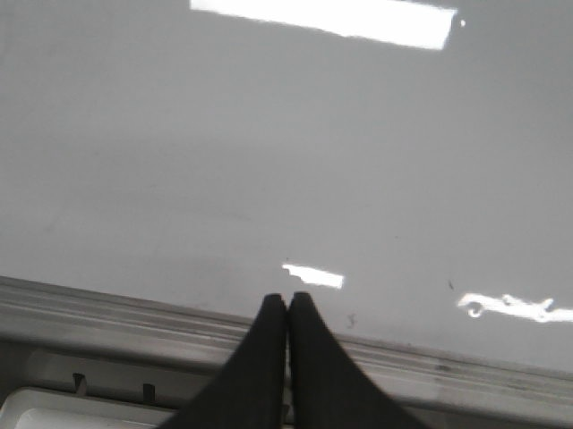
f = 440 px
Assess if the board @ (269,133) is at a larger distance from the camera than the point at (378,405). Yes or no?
yes
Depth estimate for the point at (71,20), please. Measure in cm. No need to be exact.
around 16 cm
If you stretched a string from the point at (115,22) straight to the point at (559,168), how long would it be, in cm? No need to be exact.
around 17 cm
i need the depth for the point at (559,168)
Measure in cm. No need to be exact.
around 17 cm
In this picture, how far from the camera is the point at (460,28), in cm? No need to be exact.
around 17 cm
